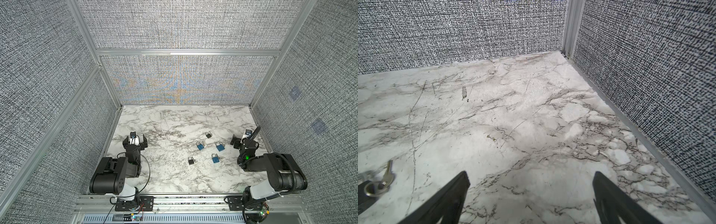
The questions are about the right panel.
> Depth reading at the silver key at pixel [387, 176]? Answer in a sentence.
In this image, the depth of the silver key at pixel [387, 176] is roughly 16.6 centimeters.
> How far does the silver key at pixel [387, 176] sit to either side of the jaws? Answer in a sentence.
To be in line with the silver key at pixel [387, 176], the fingertips should slide 19.1 centimeters to the left.
